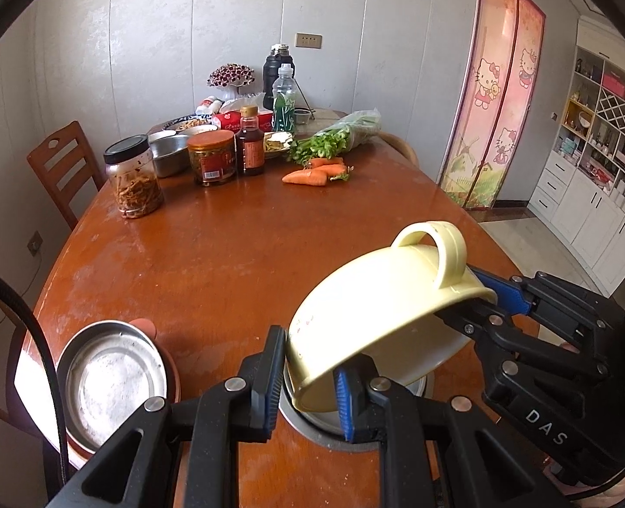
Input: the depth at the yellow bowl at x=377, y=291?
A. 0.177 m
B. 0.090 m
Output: B
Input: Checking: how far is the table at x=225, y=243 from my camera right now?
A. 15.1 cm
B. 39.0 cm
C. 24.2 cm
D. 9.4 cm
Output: B
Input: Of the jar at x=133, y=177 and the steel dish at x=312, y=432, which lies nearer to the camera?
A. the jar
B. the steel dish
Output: B
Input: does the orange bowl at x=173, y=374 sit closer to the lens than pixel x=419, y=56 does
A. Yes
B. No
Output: A
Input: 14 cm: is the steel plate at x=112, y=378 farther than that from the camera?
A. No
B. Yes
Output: B
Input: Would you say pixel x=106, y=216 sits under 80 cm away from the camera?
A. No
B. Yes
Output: B
